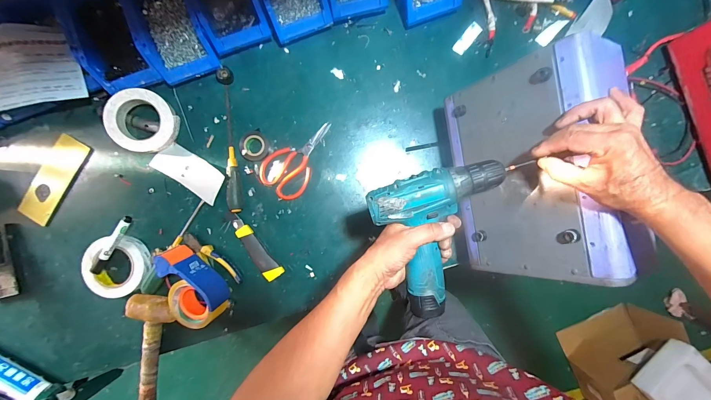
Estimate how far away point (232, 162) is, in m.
0.590
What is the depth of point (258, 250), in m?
0.607
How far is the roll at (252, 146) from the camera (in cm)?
61.1
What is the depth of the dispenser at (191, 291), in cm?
58.8
